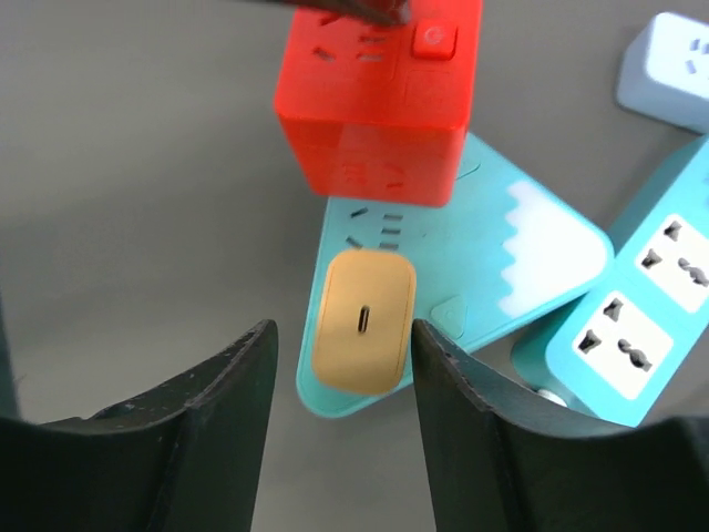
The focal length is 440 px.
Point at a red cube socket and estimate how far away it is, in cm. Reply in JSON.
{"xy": [374, 100], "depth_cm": 12.3}
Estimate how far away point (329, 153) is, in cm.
13.7
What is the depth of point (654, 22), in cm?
22.1
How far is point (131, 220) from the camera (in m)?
0.202
